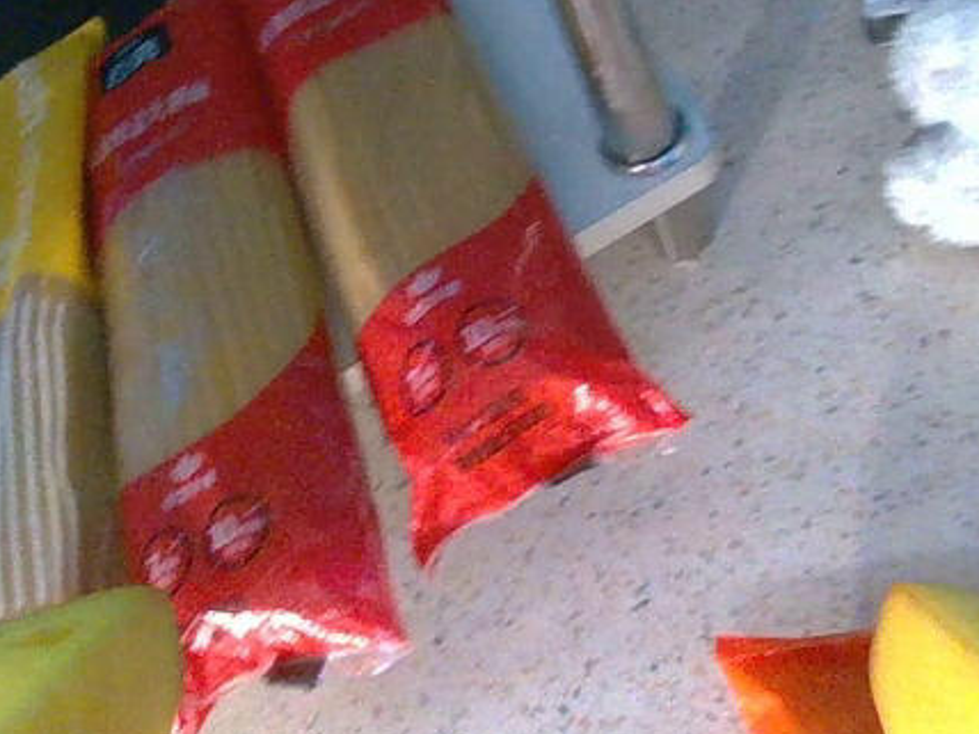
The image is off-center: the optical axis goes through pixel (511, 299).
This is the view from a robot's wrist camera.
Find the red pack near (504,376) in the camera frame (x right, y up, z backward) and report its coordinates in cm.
[-0.2, -2.0, -23.9]
